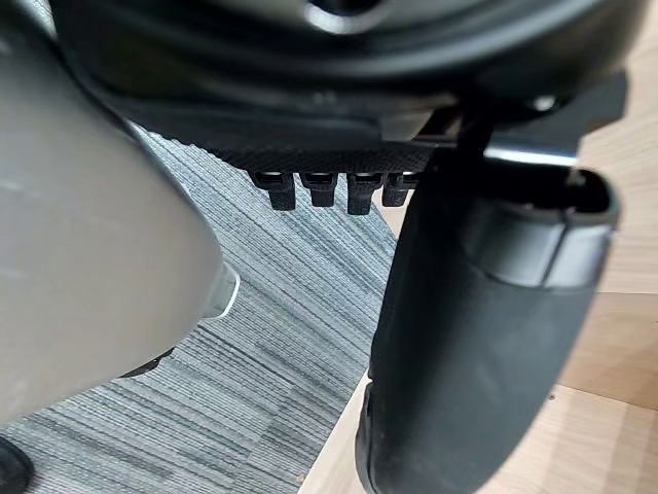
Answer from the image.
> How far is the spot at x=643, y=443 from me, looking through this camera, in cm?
Around 45.5 centimetres.
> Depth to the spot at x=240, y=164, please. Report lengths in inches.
About 3.4 inches.
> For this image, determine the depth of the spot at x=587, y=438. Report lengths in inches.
About 20.1 inches from the camera.
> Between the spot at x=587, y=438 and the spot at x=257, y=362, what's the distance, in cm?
Close to 56.6 centimetres.
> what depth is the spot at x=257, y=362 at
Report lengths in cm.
Looks like 50.3 centimetres.
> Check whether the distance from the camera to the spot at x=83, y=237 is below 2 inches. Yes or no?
No.
